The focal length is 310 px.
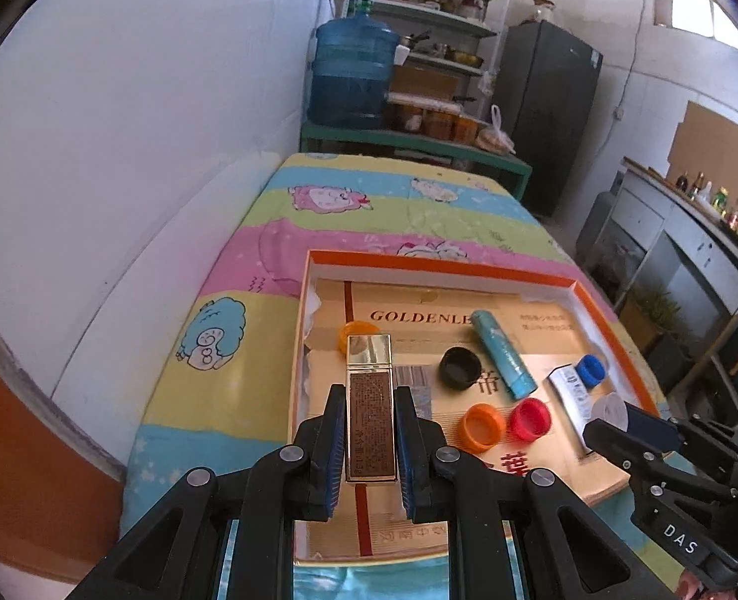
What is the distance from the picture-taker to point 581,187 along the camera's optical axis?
5.928ft

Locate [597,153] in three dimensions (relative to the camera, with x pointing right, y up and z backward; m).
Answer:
(1.662, 1.099, -1.608)

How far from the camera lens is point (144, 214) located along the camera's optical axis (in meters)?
0.156

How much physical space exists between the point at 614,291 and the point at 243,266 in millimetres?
1624

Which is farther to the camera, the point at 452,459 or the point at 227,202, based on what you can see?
the point at 227,202

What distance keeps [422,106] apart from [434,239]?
78.0cm

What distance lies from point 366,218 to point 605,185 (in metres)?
2.170

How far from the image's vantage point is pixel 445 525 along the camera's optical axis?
0.135m

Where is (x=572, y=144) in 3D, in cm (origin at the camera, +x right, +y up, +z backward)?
(145.2, 114.0, -164.8)

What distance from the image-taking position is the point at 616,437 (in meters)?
0.114

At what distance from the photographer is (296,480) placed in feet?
0.228

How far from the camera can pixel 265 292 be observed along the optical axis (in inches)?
10.22

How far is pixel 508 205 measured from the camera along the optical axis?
559 millimetres

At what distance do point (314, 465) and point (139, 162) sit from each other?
0.195 m

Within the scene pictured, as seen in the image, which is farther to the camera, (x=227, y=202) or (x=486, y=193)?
(x=486, y=193)

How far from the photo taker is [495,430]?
0.585 feet

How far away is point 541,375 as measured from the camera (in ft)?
0.735

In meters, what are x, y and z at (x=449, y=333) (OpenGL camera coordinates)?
(0.067, -0.027, -0.250)

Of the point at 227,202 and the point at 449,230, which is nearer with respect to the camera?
the point at 227,202

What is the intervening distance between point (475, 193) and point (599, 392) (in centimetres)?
46.1

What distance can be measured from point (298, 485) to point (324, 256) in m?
0.215

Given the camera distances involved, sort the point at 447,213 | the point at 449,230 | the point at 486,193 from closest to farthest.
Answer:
the point at 449,230 < the point at 447,213 < the point at 486,193

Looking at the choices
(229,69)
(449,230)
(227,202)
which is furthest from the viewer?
(449,230)
